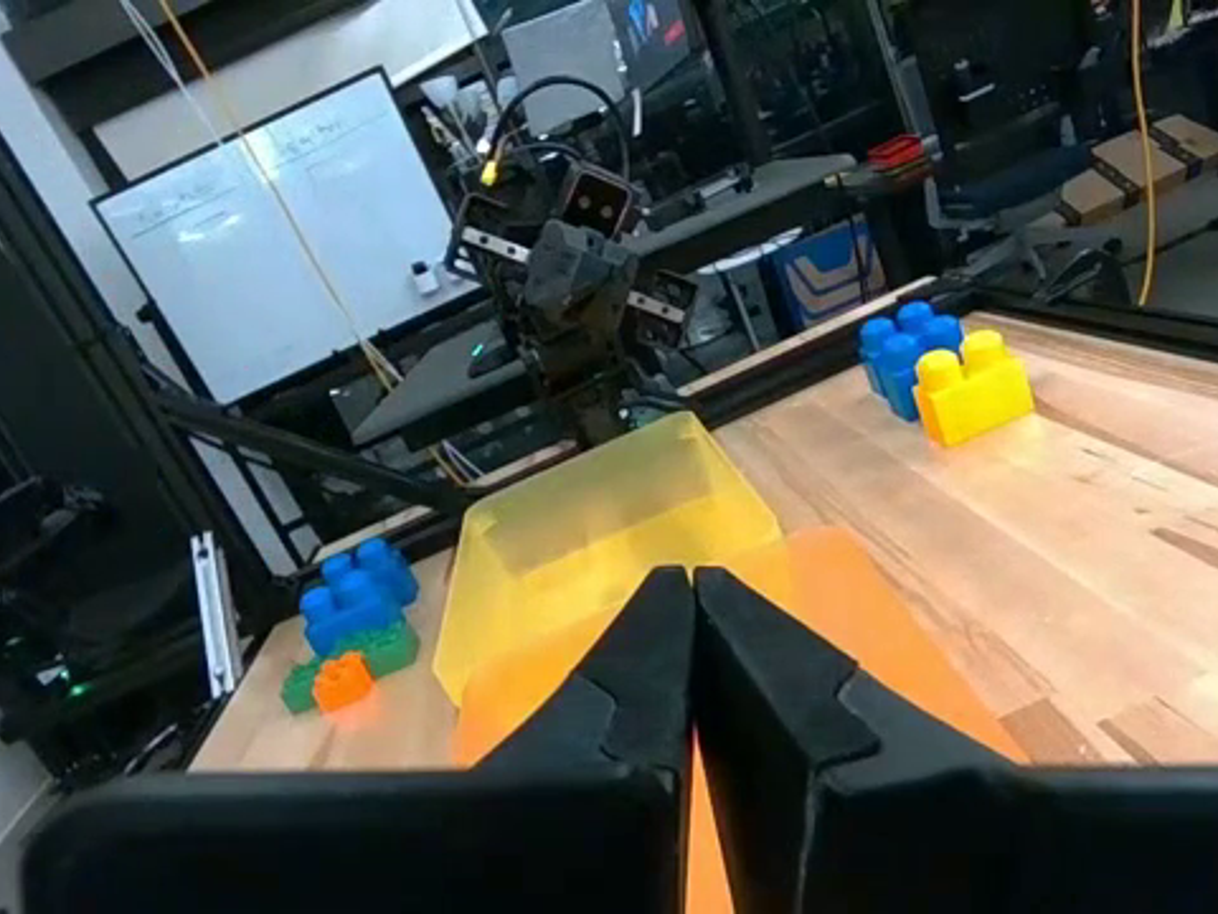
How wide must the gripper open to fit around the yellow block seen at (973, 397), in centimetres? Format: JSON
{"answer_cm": 6.9}
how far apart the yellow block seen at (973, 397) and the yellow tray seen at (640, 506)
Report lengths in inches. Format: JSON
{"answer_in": 9.9}
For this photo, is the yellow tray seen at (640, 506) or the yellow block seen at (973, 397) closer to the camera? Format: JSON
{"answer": "yellow block"}
